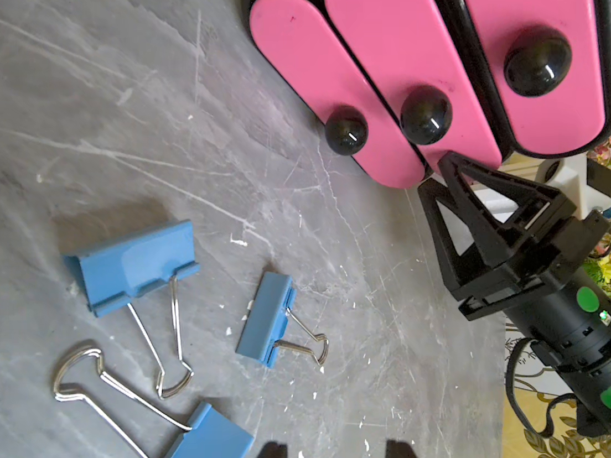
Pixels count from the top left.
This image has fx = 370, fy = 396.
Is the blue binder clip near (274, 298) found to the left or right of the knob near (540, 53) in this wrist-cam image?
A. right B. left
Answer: B
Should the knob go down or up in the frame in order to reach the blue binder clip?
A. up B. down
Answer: B
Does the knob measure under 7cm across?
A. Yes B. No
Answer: A
